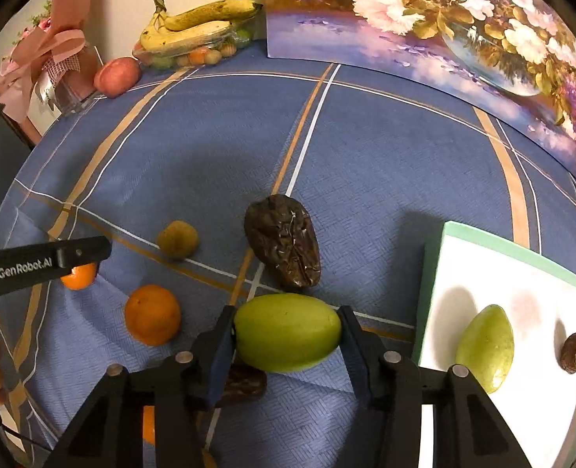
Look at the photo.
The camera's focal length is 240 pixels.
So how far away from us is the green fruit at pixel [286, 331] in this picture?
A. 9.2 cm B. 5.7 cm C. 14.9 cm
A.

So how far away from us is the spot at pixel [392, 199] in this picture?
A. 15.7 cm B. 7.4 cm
A.

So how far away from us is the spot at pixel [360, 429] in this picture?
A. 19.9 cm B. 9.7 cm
B.

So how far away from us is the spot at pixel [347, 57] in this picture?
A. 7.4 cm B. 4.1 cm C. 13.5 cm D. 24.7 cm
D.

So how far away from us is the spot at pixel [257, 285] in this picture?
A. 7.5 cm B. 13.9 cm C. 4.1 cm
B.

